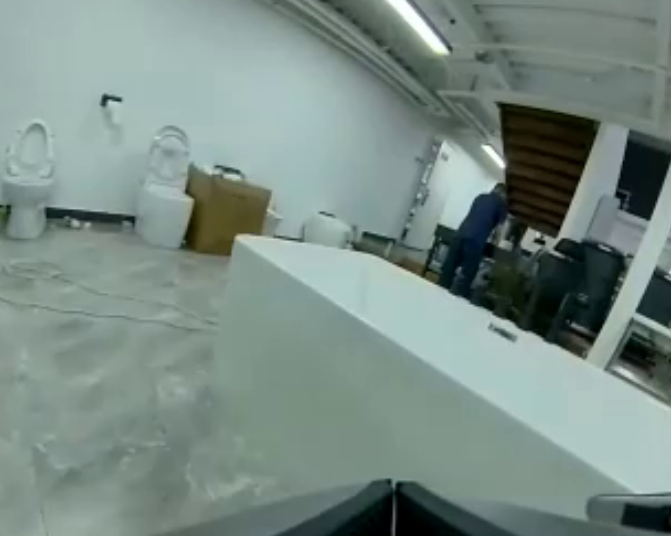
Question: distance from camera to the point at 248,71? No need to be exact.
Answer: Roughly 341 cm.

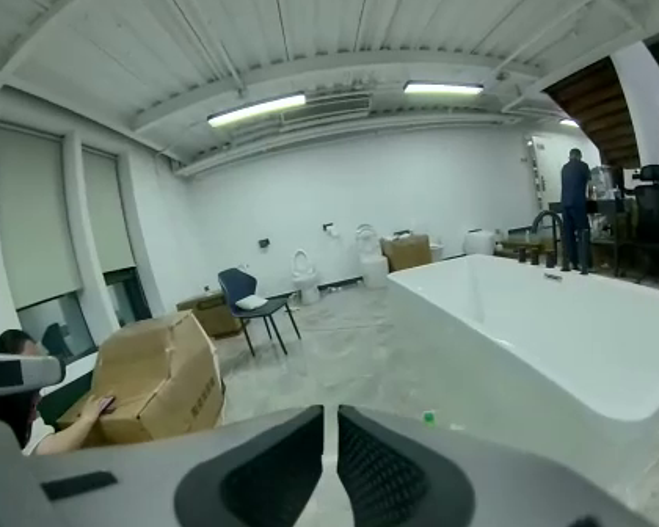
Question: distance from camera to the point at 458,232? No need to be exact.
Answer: Roughly 426 cm.

